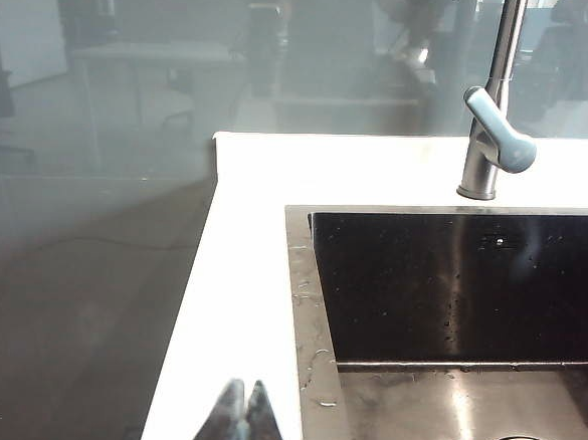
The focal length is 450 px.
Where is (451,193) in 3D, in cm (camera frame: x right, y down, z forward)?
(20.2, -3.4, 58.7)

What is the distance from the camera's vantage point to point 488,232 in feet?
1.684

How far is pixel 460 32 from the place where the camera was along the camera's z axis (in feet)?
1.911

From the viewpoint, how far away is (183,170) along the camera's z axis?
63.7 centimetres

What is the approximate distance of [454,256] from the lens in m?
0.520

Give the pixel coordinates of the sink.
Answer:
(444, 292)

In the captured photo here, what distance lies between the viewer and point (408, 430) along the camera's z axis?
1.554 feet

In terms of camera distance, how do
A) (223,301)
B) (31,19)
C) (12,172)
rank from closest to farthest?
(223,301) → (31,19) → (12,172)

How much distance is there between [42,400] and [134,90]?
0.566 metres

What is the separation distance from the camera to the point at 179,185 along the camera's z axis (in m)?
0.645

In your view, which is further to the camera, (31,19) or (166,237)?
(166,237)

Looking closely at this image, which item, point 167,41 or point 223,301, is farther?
point 167,41

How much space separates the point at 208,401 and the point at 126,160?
45.8 cm

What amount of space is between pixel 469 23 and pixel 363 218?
30.0cm

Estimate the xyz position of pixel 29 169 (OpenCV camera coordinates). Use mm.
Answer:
(-360, -69, 622)

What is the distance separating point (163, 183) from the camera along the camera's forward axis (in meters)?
0.643

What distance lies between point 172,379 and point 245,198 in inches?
11.53

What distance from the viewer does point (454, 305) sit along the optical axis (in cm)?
54.2
